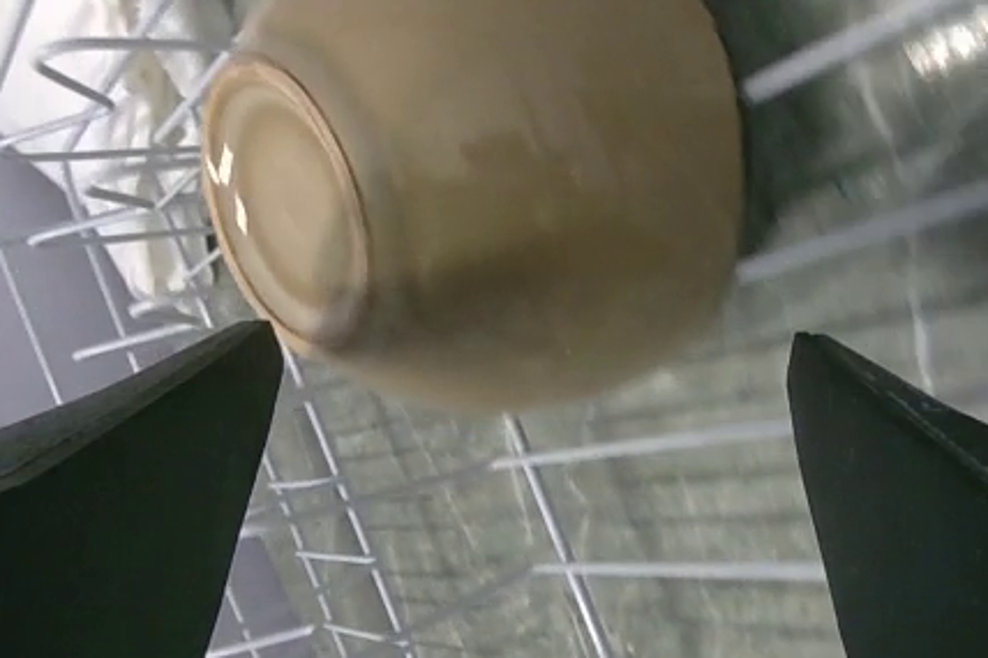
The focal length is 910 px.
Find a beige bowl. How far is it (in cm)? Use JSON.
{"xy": [474, 118], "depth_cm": 13.6}
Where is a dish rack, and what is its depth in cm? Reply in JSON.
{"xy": [377, 640], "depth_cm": 38.3}
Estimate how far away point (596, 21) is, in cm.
14.3
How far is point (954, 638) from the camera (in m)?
0.086
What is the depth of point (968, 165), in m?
0.156
